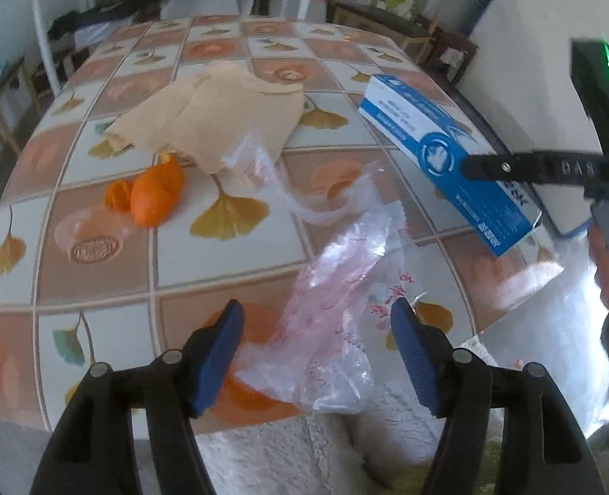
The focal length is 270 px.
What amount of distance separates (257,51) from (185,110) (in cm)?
17.9

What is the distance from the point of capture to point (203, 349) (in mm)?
80

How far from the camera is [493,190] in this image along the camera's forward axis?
167 mm

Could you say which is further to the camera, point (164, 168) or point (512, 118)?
point (512, 118)

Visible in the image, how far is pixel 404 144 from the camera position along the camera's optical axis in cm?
22.2

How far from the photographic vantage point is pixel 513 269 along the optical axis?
188 mm

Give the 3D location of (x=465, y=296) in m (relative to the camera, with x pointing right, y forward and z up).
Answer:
(0.114, 0.167, -0.036)

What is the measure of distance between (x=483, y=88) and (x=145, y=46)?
6.103ft

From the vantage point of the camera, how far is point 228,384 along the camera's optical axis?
12.1 centimetres

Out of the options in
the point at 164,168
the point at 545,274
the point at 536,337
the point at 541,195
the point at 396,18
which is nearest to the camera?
the point at 164,168

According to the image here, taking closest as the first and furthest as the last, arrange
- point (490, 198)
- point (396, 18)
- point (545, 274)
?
point (490, 198) < point (545, 274) < point (396, 18)

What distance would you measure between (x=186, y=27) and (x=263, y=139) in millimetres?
404

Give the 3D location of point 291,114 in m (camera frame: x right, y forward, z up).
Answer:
(-0.013, 0.225, 0.120)

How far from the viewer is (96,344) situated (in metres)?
0.113

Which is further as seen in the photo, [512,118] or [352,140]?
[512,118]

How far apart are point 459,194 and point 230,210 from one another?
17.7 cm

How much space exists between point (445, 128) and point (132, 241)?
0.815 ft

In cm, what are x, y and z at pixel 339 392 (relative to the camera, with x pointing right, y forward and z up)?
(1.6, 11.6, -6.9)

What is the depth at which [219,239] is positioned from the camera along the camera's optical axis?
160 millimetres

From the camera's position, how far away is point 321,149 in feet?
0.705

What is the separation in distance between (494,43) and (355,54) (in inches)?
65.71

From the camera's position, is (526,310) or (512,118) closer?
(526,310)

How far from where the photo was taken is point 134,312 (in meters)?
0.128
